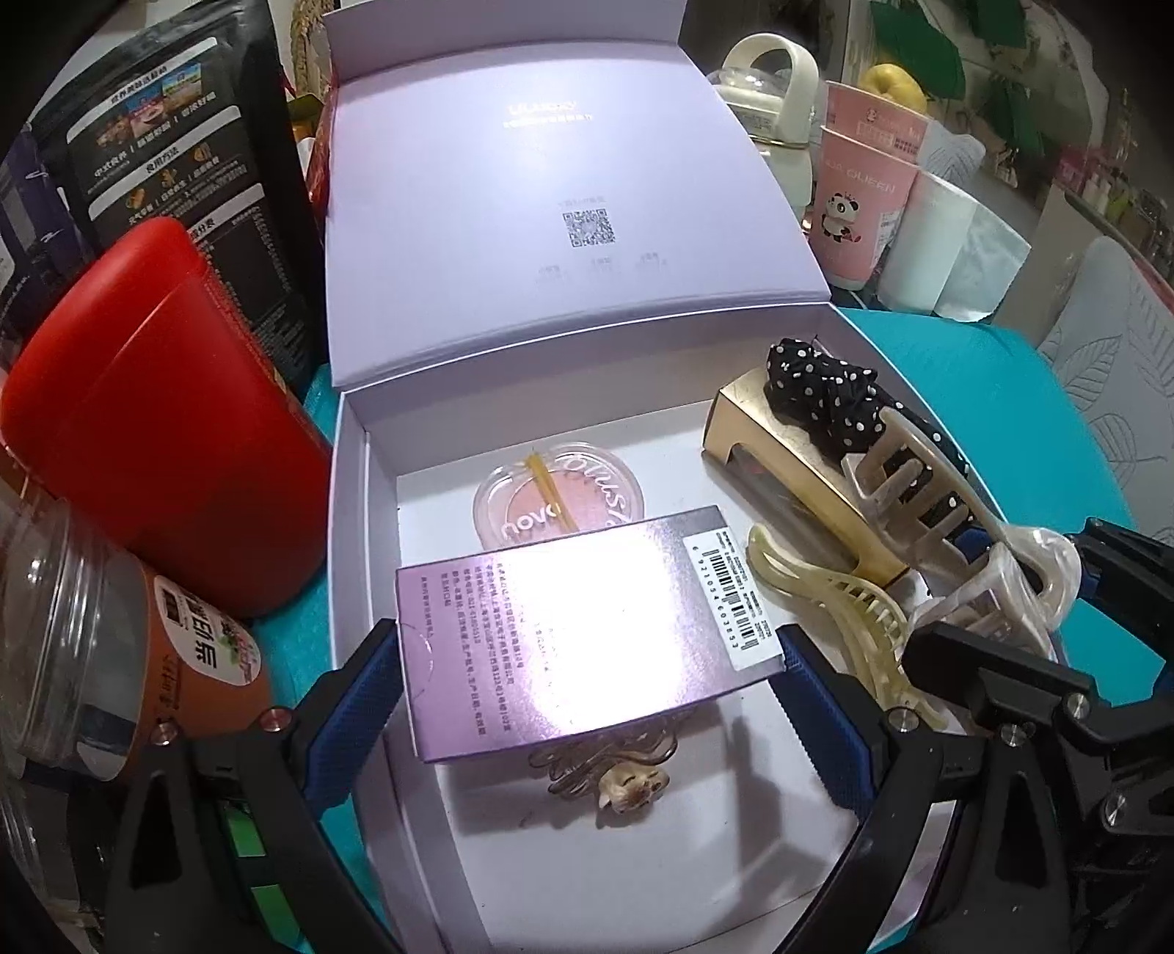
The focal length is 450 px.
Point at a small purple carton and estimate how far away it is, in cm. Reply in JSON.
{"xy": [536, 643], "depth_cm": 9.8}
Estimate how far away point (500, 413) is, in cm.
18.2
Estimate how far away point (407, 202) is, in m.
0.15
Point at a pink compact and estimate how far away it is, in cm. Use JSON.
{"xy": [588, 492], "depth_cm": 14.6}
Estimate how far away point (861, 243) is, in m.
0.26
